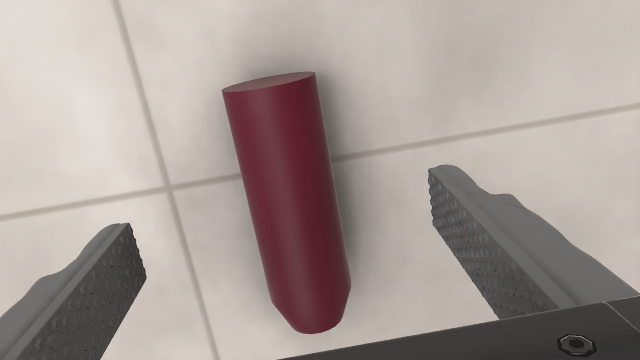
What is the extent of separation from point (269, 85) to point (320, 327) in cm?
10.2

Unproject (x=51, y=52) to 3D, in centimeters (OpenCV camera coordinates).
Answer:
(-10.7, -5.1, 19.5)

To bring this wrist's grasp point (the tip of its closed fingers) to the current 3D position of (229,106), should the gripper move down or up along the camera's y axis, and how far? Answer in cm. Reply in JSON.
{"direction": "up", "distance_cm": 4.3}

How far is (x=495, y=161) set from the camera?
8.59 inches

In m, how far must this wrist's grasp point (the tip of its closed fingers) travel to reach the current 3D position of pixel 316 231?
0.013

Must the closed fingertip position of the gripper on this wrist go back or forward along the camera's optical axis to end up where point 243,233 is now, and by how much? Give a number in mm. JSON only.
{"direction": "forward", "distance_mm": 39}

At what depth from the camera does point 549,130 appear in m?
0.215

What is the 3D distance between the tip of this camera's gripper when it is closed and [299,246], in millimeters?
11

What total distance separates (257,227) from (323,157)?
3.8cm

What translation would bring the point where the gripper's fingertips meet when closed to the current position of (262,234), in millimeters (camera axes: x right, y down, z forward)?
(-9, 5, 7)

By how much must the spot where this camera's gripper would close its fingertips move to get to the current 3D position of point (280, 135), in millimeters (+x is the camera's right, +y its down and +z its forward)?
(-1, -32, -11)

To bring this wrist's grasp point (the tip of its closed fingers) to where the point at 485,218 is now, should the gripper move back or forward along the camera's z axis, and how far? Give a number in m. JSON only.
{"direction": "back", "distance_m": 0.052}

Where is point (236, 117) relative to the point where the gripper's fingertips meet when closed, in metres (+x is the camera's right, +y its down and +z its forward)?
(-0.017, -0.039, -0.008)

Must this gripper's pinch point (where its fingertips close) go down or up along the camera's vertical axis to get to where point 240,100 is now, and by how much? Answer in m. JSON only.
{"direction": "up", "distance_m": 0.044}

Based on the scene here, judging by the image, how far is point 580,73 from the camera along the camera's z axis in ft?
0.681

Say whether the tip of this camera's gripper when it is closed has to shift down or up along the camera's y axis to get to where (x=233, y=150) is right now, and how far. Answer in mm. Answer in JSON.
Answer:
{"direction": "up", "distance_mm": 29}

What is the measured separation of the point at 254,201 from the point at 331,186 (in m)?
0.030

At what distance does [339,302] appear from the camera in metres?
0.201

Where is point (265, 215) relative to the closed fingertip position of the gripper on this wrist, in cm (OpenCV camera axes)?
(-0.7, -0.3, 0.2)

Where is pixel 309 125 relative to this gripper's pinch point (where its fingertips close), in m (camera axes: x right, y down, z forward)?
(0.009, -0.036, -0.007)
